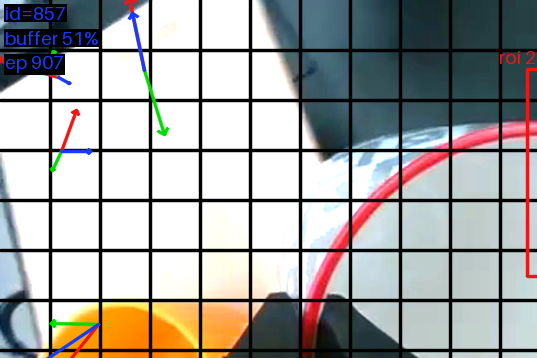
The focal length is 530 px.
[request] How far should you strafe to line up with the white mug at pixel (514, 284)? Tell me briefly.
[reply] 0.055 m right or so.
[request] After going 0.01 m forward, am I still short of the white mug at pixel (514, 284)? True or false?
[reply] True.
